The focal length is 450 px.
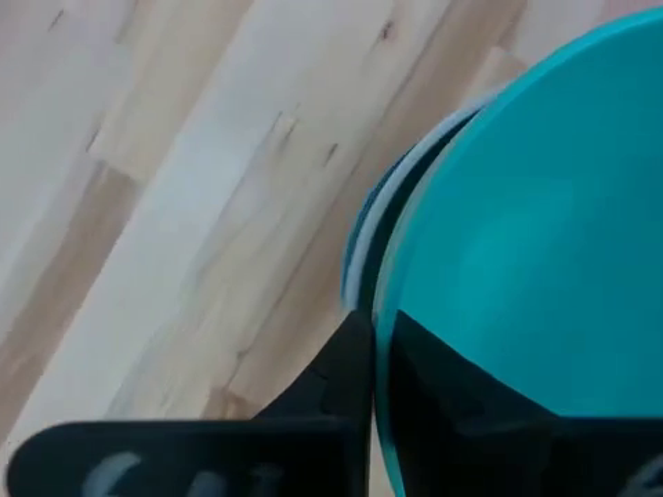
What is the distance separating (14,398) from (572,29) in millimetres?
400

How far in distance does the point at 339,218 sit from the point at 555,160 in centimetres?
15.4

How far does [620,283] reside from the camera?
144mm

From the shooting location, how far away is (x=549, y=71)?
10.2 cm

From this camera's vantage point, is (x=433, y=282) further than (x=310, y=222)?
No

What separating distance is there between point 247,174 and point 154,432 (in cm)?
23.7

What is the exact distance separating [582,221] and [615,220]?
11 mm

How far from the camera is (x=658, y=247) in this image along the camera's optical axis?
141 mm

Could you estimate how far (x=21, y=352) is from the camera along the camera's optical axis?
26.3 centimetres

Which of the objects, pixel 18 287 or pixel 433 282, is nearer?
pixel 433 282

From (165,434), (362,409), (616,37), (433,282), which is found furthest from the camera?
(433,282)

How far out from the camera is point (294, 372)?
27.5 centimetres

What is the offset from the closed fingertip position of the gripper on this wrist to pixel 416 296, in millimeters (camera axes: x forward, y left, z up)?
(14, -13, 7)

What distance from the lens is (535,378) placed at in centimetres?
14.3

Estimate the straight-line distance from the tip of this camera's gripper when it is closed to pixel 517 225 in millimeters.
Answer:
58

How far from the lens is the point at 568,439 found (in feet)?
0.11

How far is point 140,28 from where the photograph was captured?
0.25 m

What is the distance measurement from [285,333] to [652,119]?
21.0 centimetres

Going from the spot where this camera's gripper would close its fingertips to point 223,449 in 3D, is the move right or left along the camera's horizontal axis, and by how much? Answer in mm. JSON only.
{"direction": "left", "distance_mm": 19}

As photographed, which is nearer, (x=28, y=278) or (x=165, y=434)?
(x=165, y=434)

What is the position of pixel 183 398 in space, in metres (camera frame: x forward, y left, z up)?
(0.272, 0.091, -0.092)

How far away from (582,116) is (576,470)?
4.27 inches

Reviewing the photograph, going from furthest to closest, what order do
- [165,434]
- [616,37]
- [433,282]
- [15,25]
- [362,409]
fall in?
[15,25]
[433,282]
[616,37]
[362,409]
[165,434]

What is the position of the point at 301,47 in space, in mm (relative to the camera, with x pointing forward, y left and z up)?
(257, 17, 115)

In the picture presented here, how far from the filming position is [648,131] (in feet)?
0.41

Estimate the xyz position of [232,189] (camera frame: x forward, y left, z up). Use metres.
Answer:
(0.262, 0.058, 0.034)

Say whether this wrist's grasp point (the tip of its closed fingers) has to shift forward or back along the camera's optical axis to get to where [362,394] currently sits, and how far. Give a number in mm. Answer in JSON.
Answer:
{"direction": "back", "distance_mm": 44}
